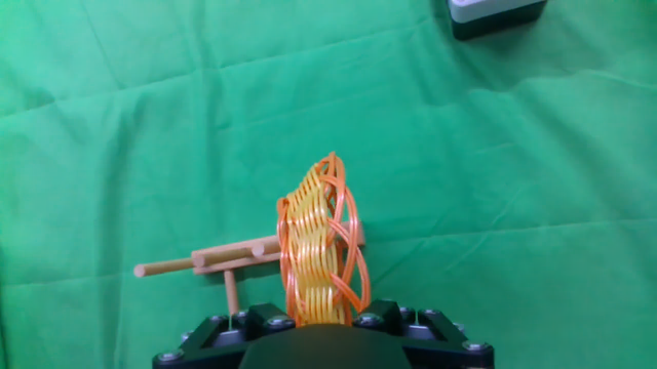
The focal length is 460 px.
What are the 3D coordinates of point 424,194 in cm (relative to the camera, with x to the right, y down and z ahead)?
(7.7, 1.2, 38.4)

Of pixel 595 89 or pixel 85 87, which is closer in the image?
pixel 595 89

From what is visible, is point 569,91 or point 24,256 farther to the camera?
point 24,256

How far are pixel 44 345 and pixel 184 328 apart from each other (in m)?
0.158

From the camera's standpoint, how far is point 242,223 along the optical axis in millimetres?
423

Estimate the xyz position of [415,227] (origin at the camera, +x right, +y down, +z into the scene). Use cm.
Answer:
(6.9, 3.9, 38.4)

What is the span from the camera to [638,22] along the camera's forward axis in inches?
13.90

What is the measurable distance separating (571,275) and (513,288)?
43mm

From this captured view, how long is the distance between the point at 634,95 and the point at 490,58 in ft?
0.358

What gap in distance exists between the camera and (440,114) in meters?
0.385

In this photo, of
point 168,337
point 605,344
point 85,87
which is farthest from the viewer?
point 85,87

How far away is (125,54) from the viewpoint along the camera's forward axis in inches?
18.35

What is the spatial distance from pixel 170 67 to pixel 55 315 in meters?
0.272

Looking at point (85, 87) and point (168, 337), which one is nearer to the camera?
point (168, 337)

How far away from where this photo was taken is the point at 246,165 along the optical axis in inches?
16.79

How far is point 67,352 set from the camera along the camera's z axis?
0.459m

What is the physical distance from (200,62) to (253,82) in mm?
59

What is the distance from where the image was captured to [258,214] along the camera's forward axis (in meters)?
0.420

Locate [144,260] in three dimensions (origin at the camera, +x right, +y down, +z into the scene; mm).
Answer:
(-179, 77, 446)

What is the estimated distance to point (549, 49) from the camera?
14.47 inches

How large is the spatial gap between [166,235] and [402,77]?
0.861ft

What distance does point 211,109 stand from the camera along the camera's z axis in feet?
1.442

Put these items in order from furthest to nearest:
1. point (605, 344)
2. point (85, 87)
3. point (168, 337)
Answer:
point (85, 87), point (168, 337), point (605, 344)
